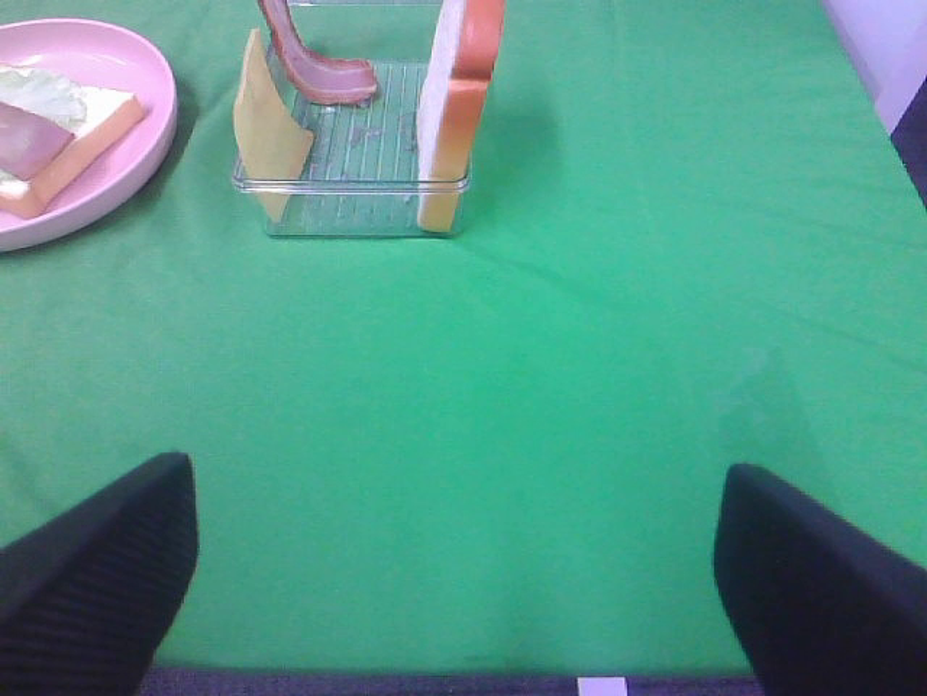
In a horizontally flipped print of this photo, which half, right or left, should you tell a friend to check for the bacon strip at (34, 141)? right
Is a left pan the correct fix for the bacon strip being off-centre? yes
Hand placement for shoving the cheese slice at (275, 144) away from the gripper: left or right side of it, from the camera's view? right
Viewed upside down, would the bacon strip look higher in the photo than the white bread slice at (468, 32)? yes
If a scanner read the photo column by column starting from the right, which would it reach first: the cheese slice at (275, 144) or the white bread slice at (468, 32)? the white bread slice
